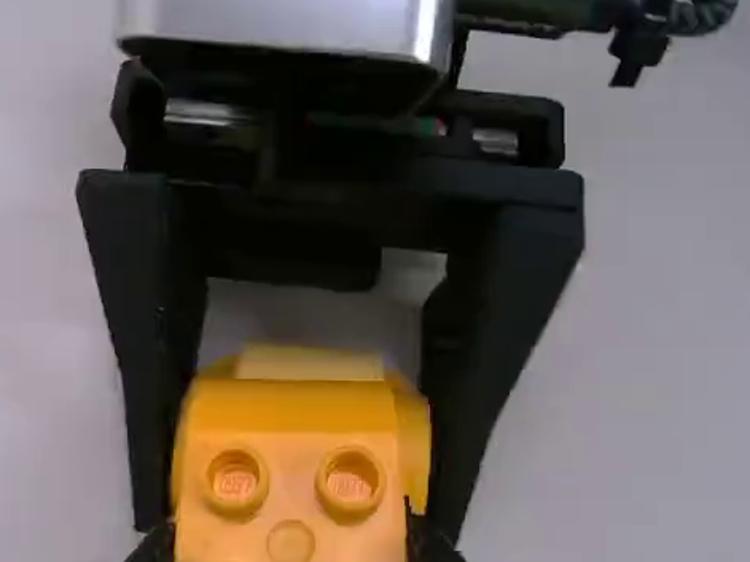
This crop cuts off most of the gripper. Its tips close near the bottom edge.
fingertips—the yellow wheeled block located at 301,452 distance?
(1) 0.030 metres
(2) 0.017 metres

2

